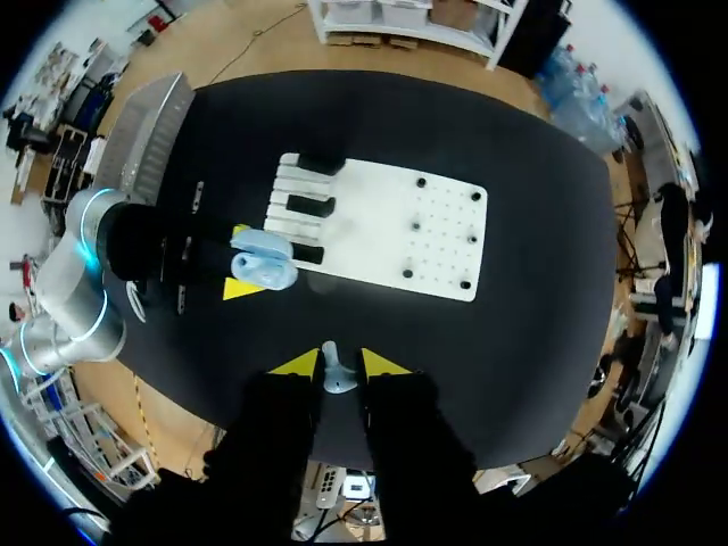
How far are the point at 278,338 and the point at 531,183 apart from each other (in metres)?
0.45

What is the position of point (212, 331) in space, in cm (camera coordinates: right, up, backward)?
(-21.6, -10.4, -32.6)

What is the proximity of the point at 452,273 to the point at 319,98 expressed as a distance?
1.099 ft

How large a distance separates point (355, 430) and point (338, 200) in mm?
337

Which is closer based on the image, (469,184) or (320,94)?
(469,184)

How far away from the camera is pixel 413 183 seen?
0.30 meters

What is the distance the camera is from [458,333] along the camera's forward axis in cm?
29.5

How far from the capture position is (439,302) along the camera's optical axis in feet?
0.98

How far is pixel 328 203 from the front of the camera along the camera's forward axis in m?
0.28

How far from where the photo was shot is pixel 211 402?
1.070 feet

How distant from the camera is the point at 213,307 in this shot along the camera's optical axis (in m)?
0.33

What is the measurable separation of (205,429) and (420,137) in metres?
1.73

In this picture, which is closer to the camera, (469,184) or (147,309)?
(469,184)

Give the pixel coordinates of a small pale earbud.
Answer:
(330, 371)

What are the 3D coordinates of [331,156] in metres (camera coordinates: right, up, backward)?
(-0.022, 0.135, -0.277)

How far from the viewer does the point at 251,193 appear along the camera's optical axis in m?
0.32

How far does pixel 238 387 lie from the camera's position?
32.1 centimetres
